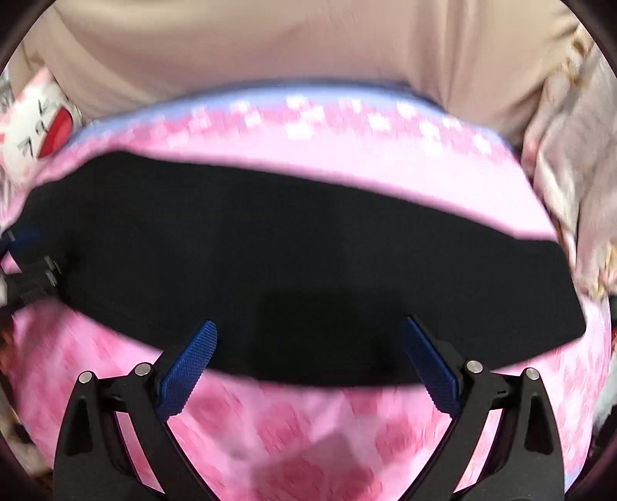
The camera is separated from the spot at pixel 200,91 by 392 mm.
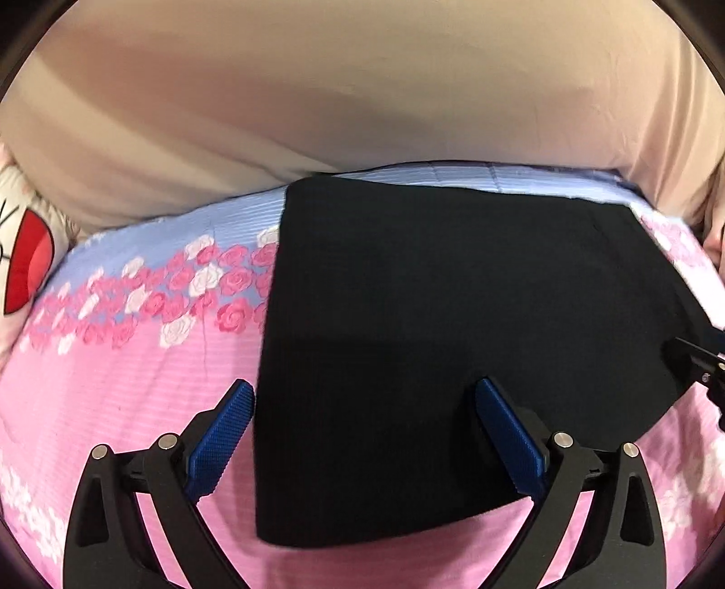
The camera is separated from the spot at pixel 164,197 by 285 mm.
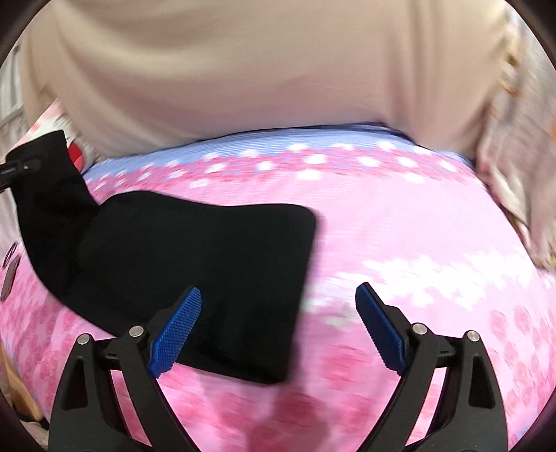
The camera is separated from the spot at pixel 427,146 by 374 mm.
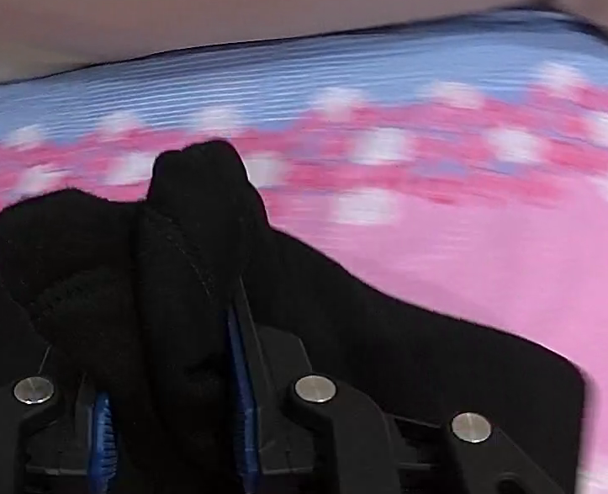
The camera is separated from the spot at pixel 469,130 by 362 mm.
